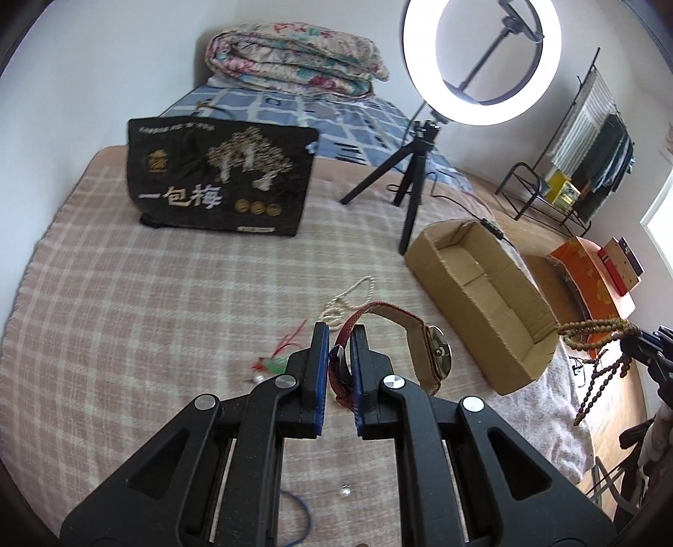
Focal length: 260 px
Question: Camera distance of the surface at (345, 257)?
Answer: around 35.5 centimetres

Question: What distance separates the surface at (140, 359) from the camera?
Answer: around 18.6 centimetres

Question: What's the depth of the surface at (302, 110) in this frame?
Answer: around 76.0 centimetres

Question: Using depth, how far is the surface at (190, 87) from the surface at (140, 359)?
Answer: around 104.4 centimetres

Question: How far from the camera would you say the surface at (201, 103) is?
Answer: around 65.5 centimetres

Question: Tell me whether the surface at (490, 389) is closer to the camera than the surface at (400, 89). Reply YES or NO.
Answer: YES

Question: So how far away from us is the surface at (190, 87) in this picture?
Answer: around 72.7 centimetres

